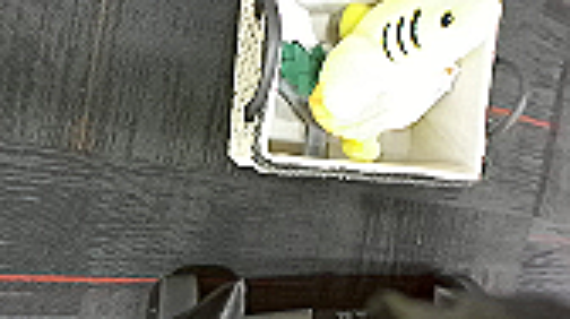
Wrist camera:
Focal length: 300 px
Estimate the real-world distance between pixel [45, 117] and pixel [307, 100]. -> 38.3 cm.
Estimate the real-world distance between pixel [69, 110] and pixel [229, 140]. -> 23.4 cm.
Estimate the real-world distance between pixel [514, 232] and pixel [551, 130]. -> 29.7 cm.
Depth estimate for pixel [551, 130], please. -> 82.3 cm.
